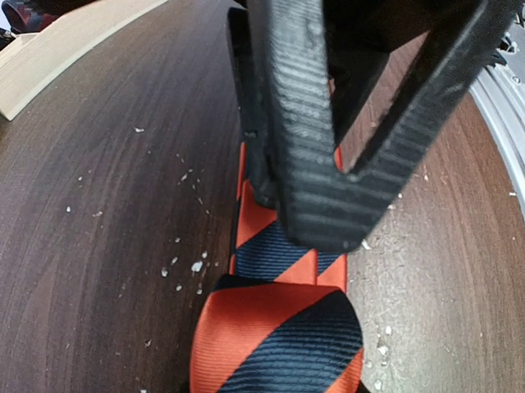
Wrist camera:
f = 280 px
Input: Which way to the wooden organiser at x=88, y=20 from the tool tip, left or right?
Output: left
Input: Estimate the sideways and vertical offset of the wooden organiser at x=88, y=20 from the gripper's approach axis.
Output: left: 20.5 cm, up: 18.5 cm
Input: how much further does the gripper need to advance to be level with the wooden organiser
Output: 21.5 cm
